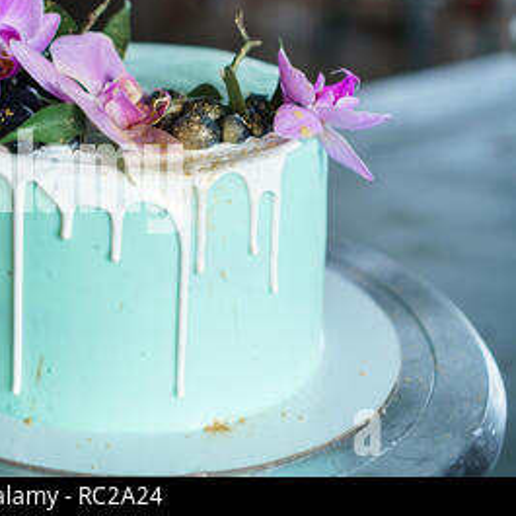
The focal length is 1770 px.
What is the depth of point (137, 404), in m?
0.726
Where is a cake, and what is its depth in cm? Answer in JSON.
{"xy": [110, 213], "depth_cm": 69.7}
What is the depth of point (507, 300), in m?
0.902
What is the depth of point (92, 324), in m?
0.717
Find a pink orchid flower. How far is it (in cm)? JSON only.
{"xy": [98, 86], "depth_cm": 67.8}
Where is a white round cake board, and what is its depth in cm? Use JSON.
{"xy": [170, 452], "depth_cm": 70.7}
